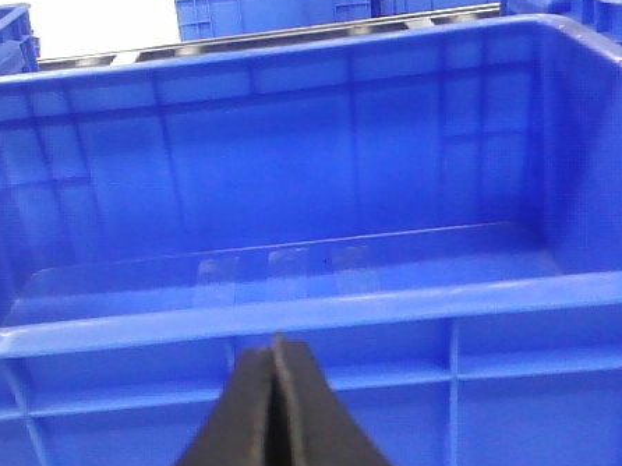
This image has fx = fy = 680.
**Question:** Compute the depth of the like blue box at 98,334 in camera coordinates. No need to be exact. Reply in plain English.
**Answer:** Somewhere near 212mm.

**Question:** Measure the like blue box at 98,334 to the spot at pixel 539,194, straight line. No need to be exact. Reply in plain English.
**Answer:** The distance is about 392mm.

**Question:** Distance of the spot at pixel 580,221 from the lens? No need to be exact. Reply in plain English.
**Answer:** The depth is 455mm.

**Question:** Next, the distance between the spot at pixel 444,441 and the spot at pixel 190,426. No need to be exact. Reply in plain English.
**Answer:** approx 86mm

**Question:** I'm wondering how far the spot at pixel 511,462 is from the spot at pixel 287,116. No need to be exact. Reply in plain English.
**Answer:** Straight line: 315mm.

